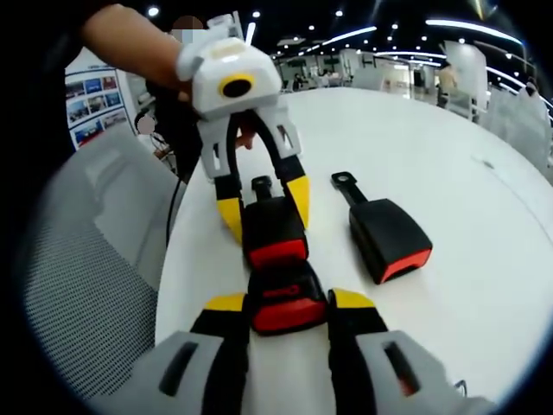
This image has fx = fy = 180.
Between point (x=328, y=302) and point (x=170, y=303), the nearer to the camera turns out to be point (x=328, y=302).
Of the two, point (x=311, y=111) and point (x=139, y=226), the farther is point (x=311, y=111).
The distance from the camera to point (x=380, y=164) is 9.6 in.
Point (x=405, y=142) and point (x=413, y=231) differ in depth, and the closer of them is point (x=413, y=231).
